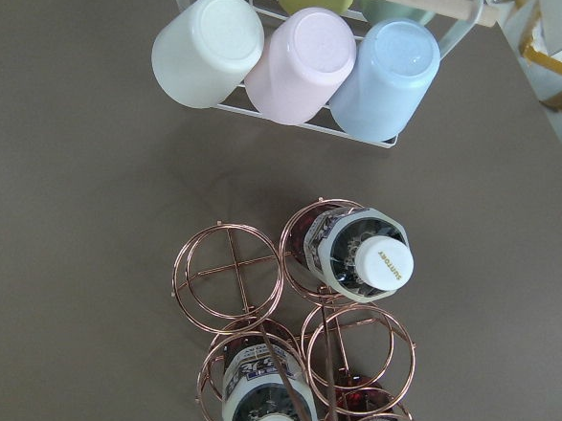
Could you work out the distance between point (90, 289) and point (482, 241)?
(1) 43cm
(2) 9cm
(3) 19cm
1

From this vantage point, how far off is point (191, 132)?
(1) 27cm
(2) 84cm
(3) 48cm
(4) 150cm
3

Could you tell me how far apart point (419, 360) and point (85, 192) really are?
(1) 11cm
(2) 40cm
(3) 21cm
2

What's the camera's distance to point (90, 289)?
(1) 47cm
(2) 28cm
1

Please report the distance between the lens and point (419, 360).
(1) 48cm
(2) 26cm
1

